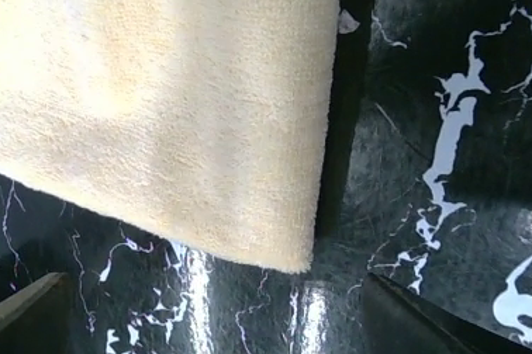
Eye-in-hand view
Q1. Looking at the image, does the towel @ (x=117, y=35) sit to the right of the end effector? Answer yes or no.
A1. No

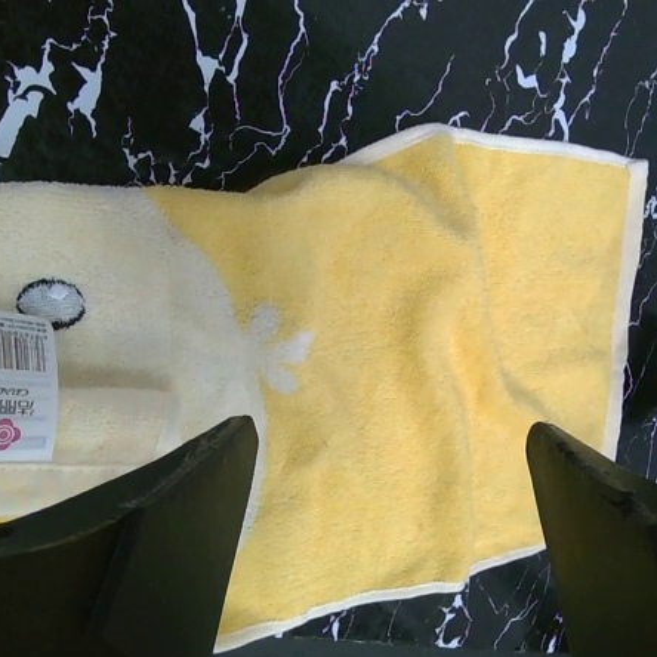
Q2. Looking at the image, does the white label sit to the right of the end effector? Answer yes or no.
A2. No

